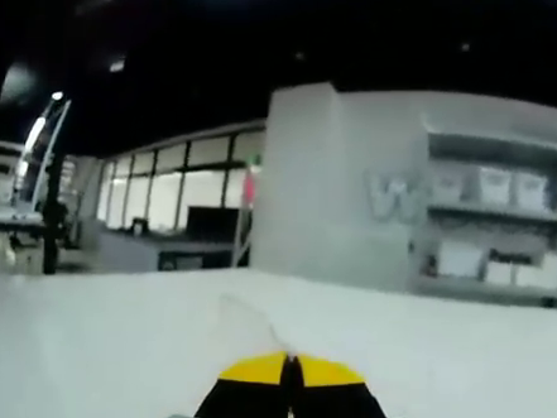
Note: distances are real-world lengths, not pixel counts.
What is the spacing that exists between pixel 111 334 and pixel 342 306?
518mm

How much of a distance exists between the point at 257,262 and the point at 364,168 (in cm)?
147.3

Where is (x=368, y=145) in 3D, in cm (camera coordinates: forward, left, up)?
(256.0, -90.0, 65.1)

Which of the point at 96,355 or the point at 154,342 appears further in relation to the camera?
the point at 154,342

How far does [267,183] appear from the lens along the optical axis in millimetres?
2901

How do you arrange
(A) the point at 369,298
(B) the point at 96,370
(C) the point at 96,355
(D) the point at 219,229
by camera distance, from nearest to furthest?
(B) the point at 96,370 < (C) the point at 96,355 < (A) the point at 369,298 < (D) the point at 219,229

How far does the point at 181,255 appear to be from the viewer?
87.78 inches

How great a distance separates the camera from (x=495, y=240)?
1.868 metres

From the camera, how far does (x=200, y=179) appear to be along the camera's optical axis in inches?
167.94

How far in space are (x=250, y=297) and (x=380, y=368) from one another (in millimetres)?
391

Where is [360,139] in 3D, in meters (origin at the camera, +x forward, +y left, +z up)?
(2.598, -0.833, 0.722)

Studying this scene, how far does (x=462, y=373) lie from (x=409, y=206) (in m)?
2.332

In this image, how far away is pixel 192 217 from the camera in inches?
146.81

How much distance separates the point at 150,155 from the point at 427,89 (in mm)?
4842

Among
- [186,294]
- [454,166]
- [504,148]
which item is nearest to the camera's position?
[186,294]

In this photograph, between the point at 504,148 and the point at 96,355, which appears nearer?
the point at 96,355

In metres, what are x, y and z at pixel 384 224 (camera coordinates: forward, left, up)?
(2.410, -1.008, -0.133)

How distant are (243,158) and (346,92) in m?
1.864

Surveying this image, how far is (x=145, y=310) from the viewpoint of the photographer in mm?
405

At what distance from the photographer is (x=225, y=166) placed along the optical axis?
13.351 feet

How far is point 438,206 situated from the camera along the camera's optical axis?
67.29 inches

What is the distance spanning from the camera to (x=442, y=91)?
7.358 ft

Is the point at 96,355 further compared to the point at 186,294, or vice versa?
the point at 186,294
